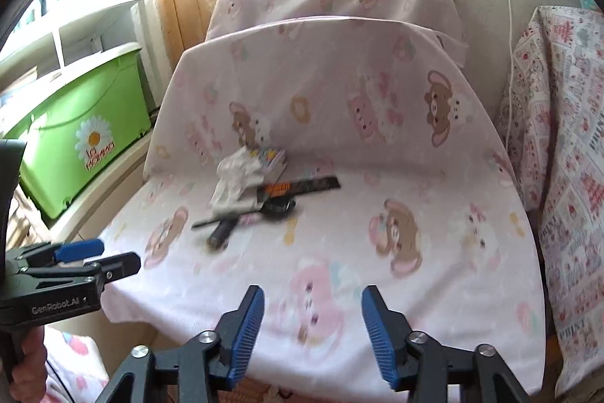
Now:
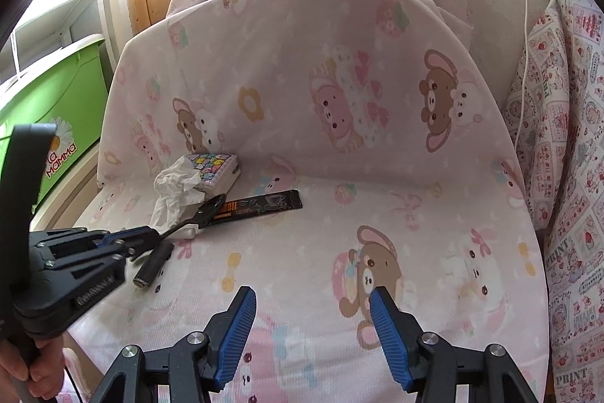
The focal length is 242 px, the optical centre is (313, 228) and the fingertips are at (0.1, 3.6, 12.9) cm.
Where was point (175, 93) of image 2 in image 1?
[232, 98]
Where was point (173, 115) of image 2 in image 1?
[229, 116]
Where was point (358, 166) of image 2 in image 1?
[382, 157]
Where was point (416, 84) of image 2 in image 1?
[422, 95]
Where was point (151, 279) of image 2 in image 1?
[221, 239]
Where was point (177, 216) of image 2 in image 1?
[238, 194]
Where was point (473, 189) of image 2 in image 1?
[470, 174]
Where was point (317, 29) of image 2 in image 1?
[352, 56]
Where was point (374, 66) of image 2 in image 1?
[392, 83]
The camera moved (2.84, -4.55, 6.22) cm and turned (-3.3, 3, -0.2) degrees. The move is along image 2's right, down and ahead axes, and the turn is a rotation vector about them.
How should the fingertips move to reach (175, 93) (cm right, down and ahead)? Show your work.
In image 1: (232, 98)
Lens distortion: too large to triangulate
Depth by eye: about 20.4 cm
Right of the camera: about -15.3 cm
Down from the camera: about -14.9 cm
Offset = (right, down, depth) - fingertips = (-15.3, -14.9, 20.4) - (0.1, 3.6, 12.9) = (-15.4, -18.5, 7.5) cm
Would closing now pinch that exact spot? no
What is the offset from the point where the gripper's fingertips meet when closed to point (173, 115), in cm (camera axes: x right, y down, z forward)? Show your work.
In image 1: (229, 116)
Lens distortion: too large to triangulate
Depth by eye: about 22.5 cm
Right of the camera: about -16.4 cm
Down from the camera: about -13.3 cm
Offset = (right, down, depth) - fingertips = (-16.4, -13.3, 22.5) - (0.1, 3.6, 12.9) = (-16.5, -16.9, 9.6) cm
Would closing now pinch that exact spot? no
